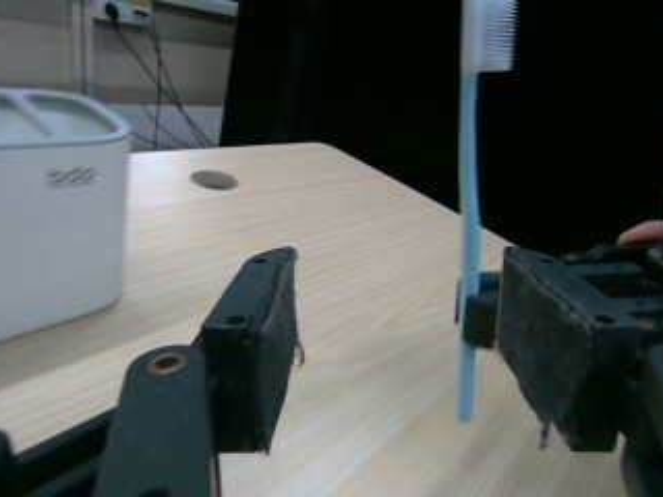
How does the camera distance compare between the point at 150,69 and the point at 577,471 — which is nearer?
the point at 577,471

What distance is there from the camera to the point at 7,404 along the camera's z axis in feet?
0.721

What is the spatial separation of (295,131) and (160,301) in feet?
4.223

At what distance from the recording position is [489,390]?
0.304 meters

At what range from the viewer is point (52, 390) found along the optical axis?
0.758 feet

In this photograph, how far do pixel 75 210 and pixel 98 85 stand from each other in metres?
1.559

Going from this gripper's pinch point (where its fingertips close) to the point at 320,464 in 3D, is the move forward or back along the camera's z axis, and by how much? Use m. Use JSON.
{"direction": "forward", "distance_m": 0.115}

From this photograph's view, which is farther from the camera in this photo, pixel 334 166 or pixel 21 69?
pixel 21 69

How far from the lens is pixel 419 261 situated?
443 millimetres

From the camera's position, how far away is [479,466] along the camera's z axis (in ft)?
0.807

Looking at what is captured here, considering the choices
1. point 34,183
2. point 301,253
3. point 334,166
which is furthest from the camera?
point 334,166

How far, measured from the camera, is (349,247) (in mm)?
436

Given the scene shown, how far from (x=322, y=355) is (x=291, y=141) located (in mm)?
1314

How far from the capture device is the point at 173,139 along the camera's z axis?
1.916m

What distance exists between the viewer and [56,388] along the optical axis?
0.232 m

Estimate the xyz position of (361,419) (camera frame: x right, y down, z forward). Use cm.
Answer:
(1.8, 9.8, 25.8)

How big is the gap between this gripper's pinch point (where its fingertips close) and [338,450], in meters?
0.159

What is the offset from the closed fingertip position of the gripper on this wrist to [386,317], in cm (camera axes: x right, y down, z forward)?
(2.6, 4.7, 23.7)

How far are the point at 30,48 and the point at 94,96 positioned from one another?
0.709 ft

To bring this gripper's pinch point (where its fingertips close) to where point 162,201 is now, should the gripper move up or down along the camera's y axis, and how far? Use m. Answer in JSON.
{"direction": "up", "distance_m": 0.051}

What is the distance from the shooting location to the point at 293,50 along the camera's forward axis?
1406mm

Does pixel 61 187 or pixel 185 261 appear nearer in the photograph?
pixel 61 187

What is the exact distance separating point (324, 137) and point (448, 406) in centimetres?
134.1

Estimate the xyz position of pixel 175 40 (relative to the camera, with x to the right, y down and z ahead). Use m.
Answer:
(-0.551, -0.739, 1.630)

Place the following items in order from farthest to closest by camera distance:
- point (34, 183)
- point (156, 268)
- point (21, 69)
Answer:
point (21, 69) → point (156, 268) → point (34, 183)

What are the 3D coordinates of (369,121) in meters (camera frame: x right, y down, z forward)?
(0.121, -0.396, 1.394)

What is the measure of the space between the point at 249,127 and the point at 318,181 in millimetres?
1052
